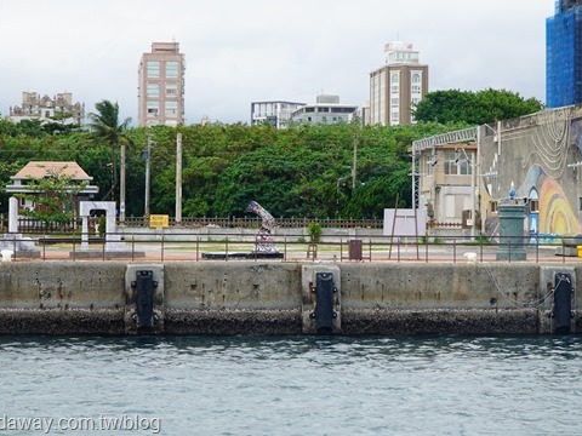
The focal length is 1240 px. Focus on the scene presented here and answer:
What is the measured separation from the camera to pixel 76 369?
3321 centimetres

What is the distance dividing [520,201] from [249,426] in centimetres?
3214

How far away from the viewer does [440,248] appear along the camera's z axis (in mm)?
57924

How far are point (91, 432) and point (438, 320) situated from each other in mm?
16200

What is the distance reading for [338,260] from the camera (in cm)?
4254

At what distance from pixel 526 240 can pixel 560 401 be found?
2563 centimetres

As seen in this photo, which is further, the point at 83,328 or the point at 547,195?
the point at 547,195

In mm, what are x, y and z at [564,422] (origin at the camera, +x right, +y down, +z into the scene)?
(6130, 4581, 27824)

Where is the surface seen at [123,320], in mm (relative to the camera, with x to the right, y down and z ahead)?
(-5282, 3223, 38933)

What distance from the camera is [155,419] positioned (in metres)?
27.6

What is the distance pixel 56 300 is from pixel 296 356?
8408 millimetres

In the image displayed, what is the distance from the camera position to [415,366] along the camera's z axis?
34.5m

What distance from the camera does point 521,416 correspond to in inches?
1123

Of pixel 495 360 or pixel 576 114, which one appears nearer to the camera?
pixel 495 360

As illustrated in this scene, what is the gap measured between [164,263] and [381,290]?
703 cm

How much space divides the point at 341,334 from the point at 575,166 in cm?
1991

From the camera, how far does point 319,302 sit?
3888 cm

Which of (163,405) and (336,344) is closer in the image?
(163,405)

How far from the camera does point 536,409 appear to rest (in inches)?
1147

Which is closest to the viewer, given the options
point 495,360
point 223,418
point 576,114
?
point 223,418

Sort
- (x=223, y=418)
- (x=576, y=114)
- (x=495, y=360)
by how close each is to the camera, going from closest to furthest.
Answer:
(x=223, y=418) < (x=495, y=360) < (x=576, y=114)

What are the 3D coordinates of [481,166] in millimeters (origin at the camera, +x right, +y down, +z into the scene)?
(10760, -2903, 69888)

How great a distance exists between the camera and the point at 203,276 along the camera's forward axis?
39.4 metres
